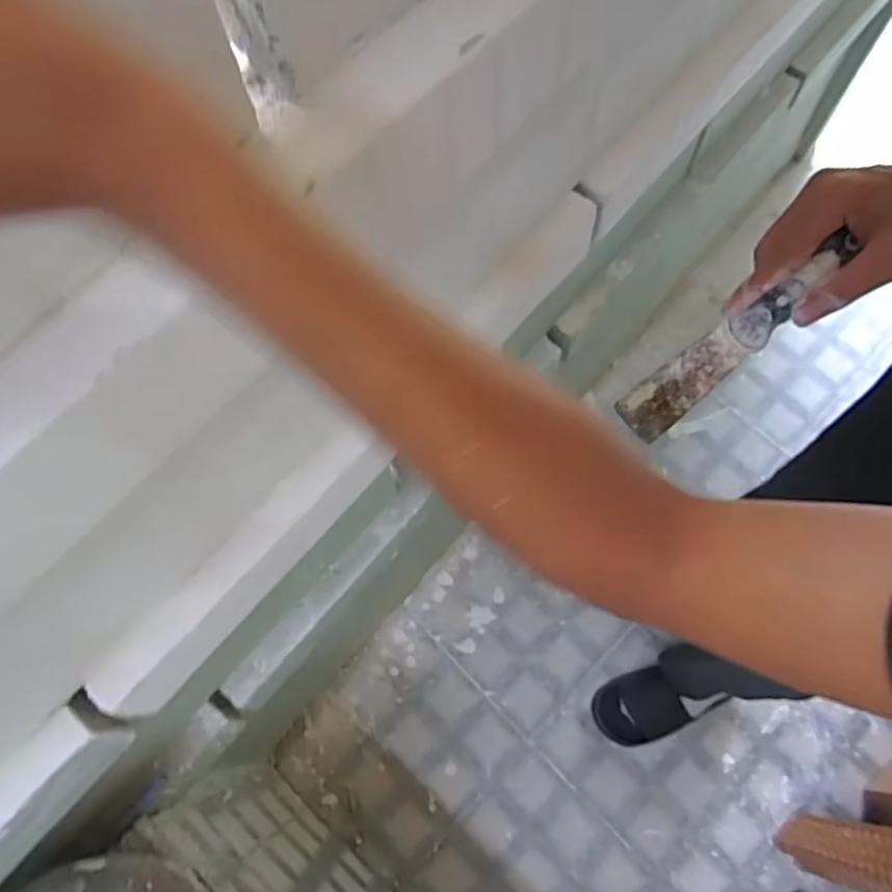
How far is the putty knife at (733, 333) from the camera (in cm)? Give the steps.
Edge pixels: (627, 427), (858, 241)
Physical span parallel to the image plane ≈ 19.4 cm
Apparent span = sqrt((858 - 627)^2 + (427 - 241)^2) = 297 px
Focal length ≈ 670 px
Depth = focal length * physical span / apparent span = 670 * 19.4 / 297 = 43.8 cm
